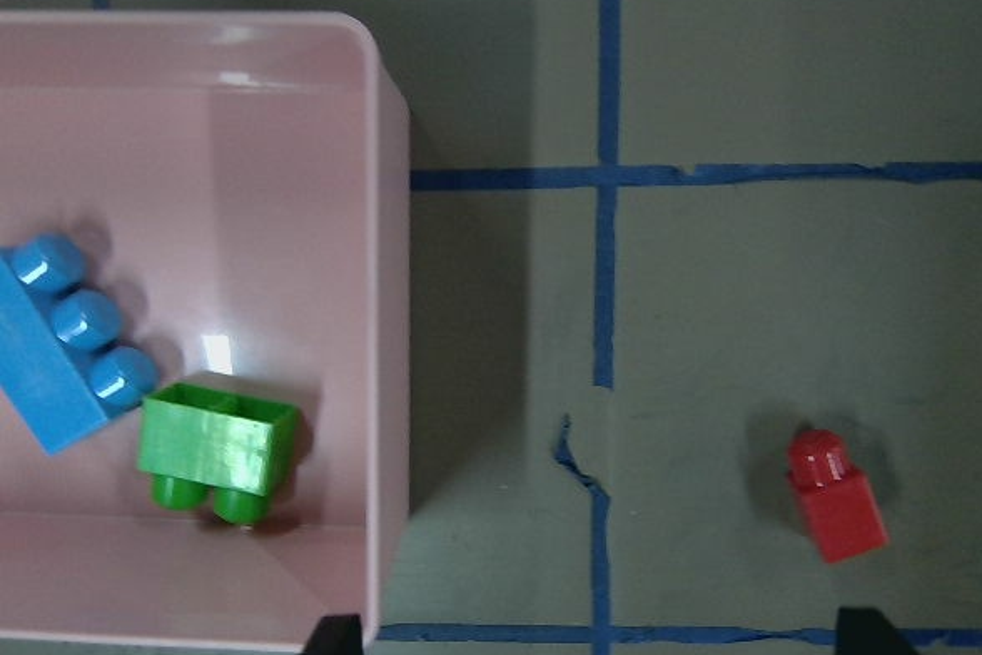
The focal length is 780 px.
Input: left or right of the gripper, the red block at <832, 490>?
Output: right
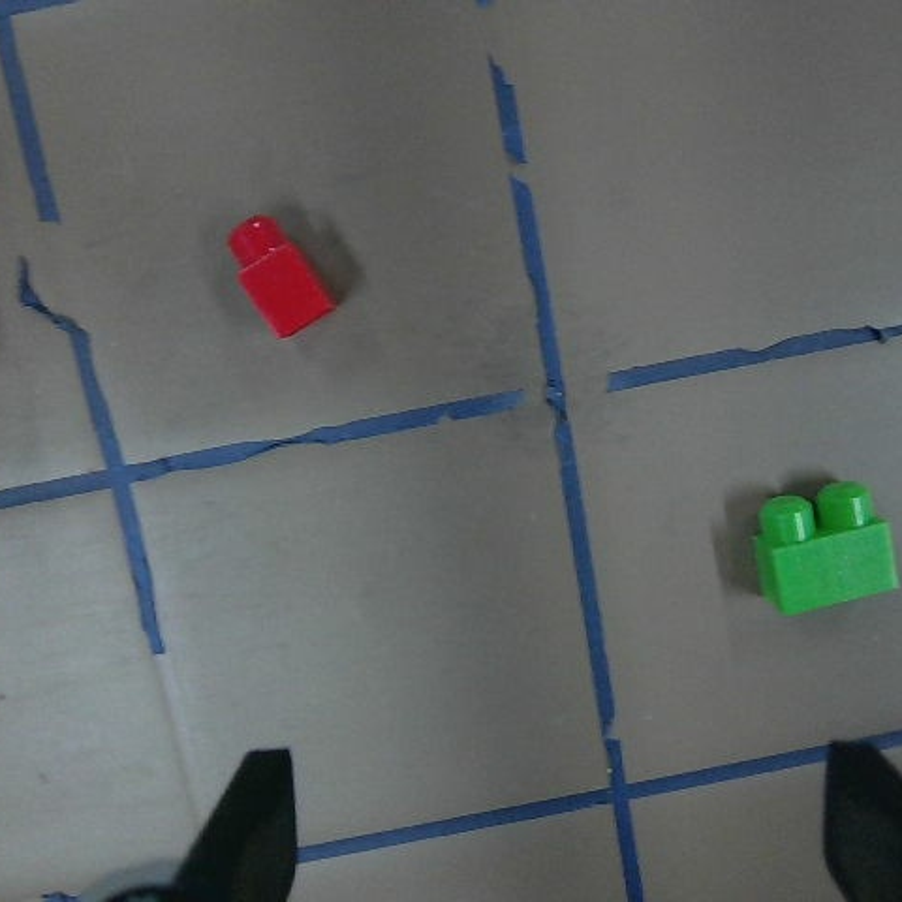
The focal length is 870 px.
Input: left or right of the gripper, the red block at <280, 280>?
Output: left
